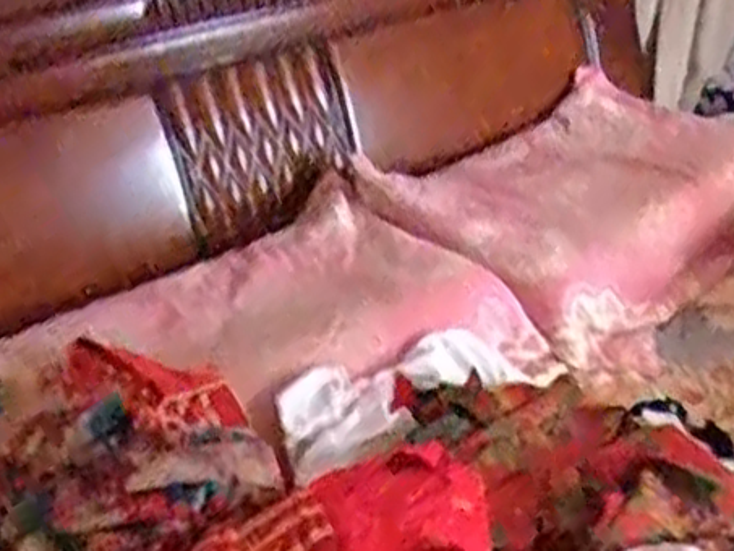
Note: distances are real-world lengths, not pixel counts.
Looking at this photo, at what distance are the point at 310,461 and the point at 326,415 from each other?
5.0 centimetres

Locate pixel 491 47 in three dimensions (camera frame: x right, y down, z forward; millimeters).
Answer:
(190, -347, 1611)

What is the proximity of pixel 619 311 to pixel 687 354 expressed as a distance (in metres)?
0.092

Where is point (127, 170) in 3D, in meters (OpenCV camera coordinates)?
(-0.356, -0.155, 1.556)

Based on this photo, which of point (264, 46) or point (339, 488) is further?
point (264, 46)

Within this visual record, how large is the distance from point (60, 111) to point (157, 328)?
1.179ft

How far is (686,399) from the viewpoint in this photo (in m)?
1.174

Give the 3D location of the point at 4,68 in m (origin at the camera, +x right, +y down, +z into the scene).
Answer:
(-0.445, -0.253, 1.279)

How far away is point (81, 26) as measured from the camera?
1318 millimetres

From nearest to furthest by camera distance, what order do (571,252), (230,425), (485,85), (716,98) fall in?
(230,425) < (571,252) < (485,85) < (716,98)

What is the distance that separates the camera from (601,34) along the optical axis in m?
1.636

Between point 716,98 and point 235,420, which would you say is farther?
point 716,98

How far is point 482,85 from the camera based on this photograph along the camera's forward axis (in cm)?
162.0

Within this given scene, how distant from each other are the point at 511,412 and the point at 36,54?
731 mm

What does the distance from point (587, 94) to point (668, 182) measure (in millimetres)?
284

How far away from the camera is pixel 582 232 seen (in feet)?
4.340

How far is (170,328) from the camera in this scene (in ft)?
4.096

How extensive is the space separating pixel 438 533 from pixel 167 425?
0.912 feet

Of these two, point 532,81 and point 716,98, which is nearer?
point 532,81

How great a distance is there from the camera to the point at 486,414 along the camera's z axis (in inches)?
40.60

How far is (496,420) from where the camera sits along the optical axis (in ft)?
3.366

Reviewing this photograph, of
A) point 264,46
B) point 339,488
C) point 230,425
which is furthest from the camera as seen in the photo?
point 264,46

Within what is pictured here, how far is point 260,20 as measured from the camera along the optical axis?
1.421 meters
